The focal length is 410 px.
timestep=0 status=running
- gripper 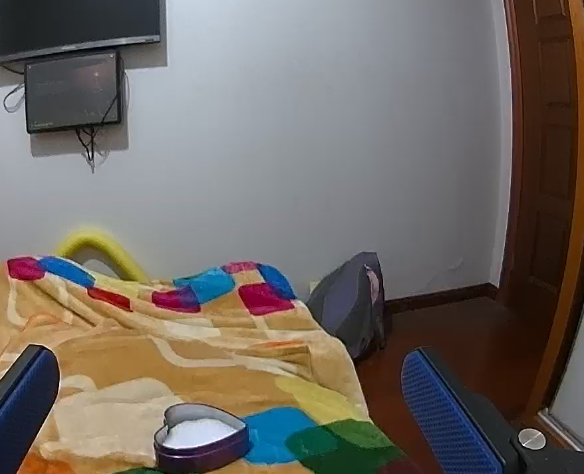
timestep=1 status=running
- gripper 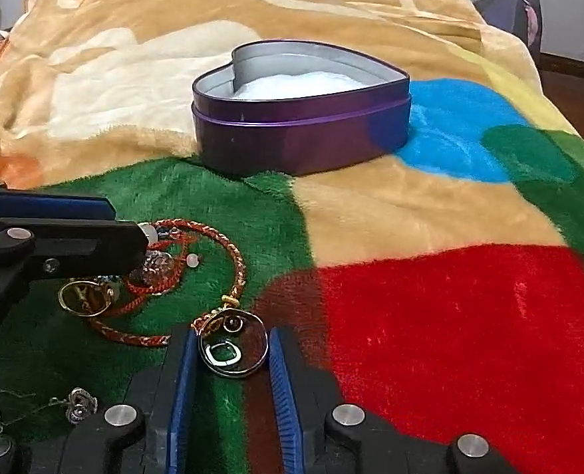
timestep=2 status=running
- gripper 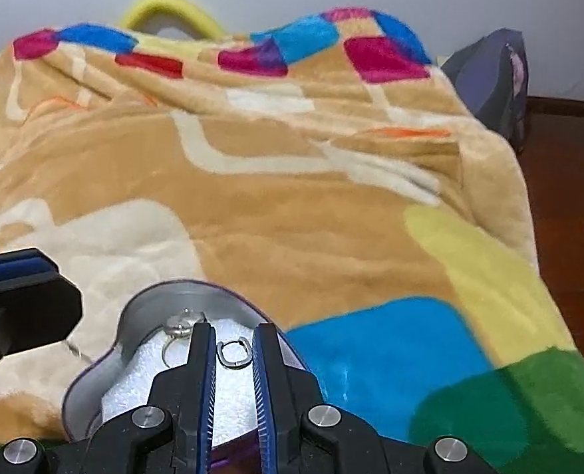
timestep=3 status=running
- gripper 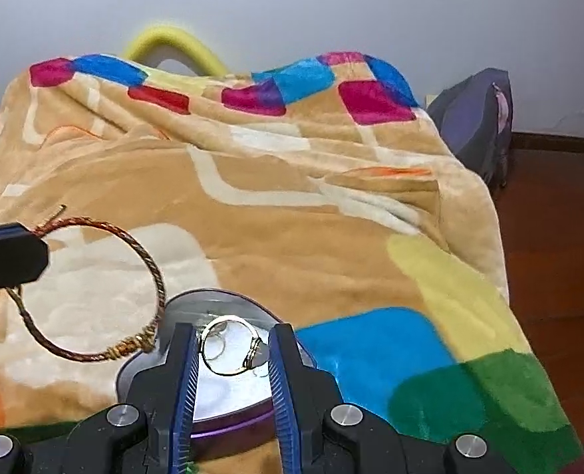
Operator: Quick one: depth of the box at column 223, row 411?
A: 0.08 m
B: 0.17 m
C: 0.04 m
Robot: B
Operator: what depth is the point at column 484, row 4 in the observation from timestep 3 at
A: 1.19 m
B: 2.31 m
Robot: A
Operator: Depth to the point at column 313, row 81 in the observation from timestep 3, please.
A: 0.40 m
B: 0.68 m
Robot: B
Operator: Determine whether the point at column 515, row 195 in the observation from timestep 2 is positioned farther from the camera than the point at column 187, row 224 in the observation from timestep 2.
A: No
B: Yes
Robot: B
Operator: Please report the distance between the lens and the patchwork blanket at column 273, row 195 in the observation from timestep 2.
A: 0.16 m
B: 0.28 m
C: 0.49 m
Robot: B
